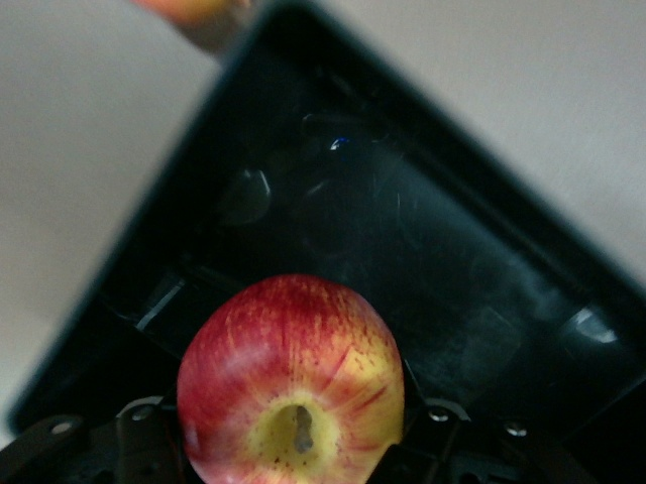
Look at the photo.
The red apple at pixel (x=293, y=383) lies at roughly 4.2 in from the camera.
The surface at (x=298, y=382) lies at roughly 4.2 in from the camera.
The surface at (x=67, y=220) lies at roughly 10.3 in from the camera.
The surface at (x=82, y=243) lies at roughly 10.4 in from the camera.
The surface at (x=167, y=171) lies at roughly 5.8 in from the camera.
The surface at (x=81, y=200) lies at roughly 10.1 in from the camera.
